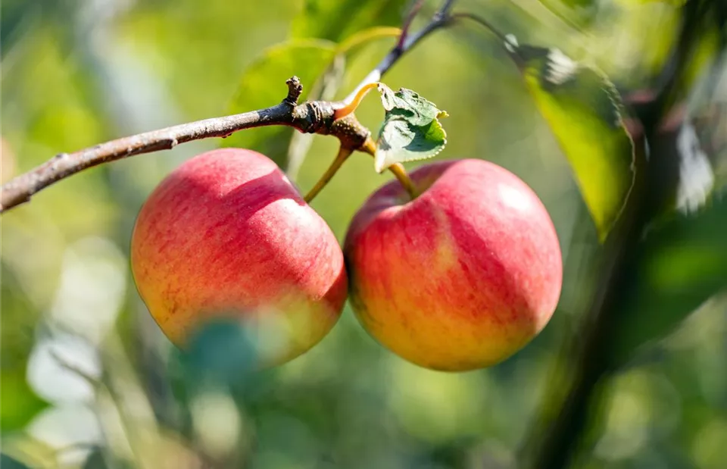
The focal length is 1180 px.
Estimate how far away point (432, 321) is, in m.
0.382
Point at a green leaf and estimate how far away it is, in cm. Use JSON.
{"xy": [583, 127], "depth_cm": 40.2}
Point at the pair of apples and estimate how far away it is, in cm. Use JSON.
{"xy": [385, 261], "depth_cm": 38.4}
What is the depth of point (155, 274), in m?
0.362
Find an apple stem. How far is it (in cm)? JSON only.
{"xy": [394, 170], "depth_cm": 40.7}
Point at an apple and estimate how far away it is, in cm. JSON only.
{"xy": [237, 254], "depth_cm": 35.5}
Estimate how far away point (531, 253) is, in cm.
38.7
